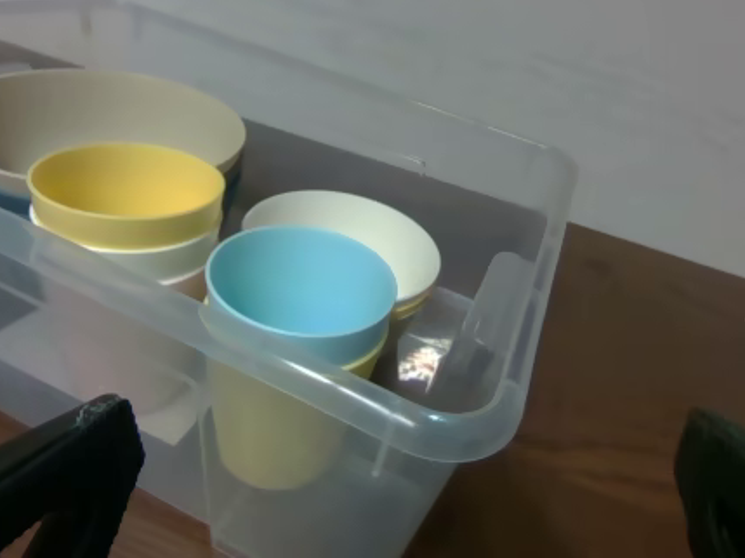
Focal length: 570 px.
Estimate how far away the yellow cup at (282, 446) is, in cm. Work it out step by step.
Real size ≈ 4.1 cm
Opposite edges: (212, 411), (325, 467)
Apparent size = √((325 - 212)² + (467 - 411)²) = 126 px
Distance from the camera = focal length × real size / apparent size = 570 × 4.1 / 126 = 18.5 cm
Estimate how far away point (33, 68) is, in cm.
37.6
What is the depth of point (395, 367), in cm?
35.0
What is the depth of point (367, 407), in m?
0.143
